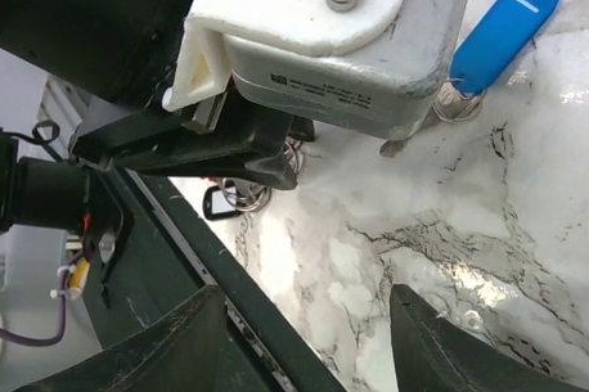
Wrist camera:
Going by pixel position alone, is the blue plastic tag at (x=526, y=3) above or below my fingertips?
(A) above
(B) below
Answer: A
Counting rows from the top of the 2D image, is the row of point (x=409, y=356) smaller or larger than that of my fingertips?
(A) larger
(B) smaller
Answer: A
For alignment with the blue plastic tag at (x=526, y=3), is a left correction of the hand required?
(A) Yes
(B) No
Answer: B
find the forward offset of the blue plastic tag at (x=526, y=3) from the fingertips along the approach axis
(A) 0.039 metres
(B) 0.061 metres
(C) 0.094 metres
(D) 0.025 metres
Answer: C
